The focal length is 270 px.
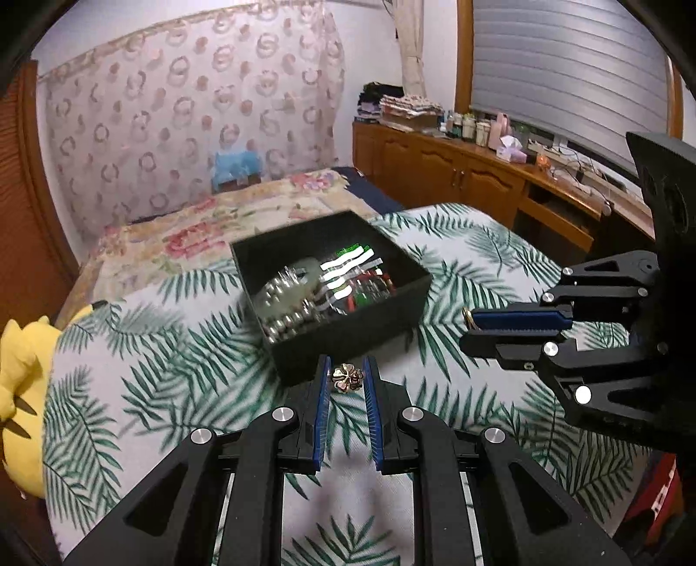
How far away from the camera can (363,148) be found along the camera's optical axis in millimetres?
1951

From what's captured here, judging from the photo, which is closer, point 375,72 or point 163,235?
point 163,235

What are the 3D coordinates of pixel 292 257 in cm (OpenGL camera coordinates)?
(-5.6, 3.9, -26.5)

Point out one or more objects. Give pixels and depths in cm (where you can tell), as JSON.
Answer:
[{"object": "gold flower-shaped ornament", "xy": [347, 378], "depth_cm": 13.0}, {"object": "floral bedspread", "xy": [209, 227], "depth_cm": 98.5}, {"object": "palm-leaf cloth", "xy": [183, 375], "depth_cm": 18.8}, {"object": "yellow plush toy", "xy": [22, 392]}, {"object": "black open box", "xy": [348, 322], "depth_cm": 17.1}, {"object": "ring", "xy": [468, 317]}]

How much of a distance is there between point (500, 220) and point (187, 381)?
138.8 centimetres

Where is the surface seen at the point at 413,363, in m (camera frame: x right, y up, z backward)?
(0.052, -0.053, -0.204)

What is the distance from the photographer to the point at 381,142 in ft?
5.662

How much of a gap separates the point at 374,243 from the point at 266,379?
155 millimetres

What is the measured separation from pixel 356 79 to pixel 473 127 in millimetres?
1049

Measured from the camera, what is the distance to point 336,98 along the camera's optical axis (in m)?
1.691

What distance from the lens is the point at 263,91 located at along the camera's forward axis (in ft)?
4.709

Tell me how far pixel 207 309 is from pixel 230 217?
93.6 cm

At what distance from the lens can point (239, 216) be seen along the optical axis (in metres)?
1.042

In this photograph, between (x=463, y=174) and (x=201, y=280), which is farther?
(x=463, y=174)

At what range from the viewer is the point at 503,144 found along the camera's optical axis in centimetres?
102.9

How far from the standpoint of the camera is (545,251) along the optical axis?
123.3cm

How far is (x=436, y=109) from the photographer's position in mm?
1403

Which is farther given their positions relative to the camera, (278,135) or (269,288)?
(278,135)
